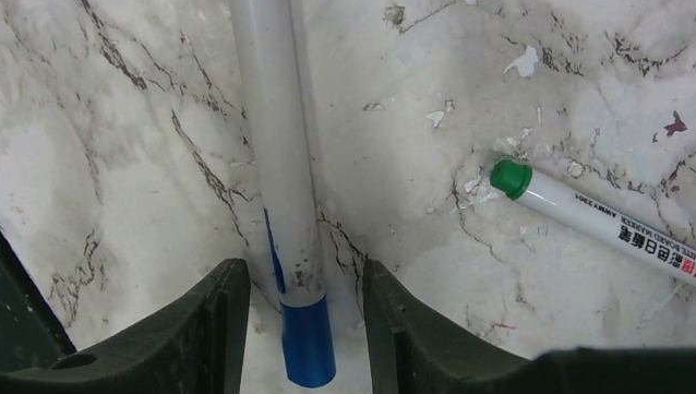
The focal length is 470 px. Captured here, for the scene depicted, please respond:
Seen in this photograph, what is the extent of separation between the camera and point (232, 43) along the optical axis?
134mm

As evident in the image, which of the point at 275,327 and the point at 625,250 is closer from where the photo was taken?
the point at 625,250

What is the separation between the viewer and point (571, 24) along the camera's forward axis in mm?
130

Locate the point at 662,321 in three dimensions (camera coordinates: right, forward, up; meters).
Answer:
(0.103, 0.158, -0.041)

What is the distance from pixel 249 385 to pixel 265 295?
3.9 cm

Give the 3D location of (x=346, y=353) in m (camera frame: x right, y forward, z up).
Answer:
(-0.001, 0.165, -0.055)

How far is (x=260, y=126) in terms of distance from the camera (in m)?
0.132

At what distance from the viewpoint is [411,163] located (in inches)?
5.64

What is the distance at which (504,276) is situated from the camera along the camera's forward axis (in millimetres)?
154

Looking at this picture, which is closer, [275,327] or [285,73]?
[285,73]

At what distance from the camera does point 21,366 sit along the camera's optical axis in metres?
0.172

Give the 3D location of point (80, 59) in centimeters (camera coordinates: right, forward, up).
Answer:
(-7.9, 13.6, 4.1)

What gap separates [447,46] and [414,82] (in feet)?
0.043

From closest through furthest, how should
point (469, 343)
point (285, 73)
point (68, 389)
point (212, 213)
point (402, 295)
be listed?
point (68, 389)
point (469, 343)
point (402, 295)
point (285, 73)
point (212, 213)

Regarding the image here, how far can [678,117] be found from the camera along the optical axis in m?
0.137

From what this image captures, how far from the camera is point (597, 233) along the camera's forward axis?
0.454 ft

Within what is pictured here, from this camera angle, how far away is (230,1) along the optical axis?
12.5 cm

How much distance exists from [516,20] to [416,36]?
0.088ft

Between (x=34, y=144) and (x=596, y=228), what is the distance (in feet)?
0.565

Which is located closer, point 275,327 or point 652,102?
point 652,102

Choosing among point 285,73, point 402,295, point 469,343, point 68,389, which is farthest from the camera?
point 285,73

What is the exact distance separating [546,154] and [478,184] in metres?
0.021

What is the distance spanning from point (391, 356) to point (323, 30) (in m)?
0.090
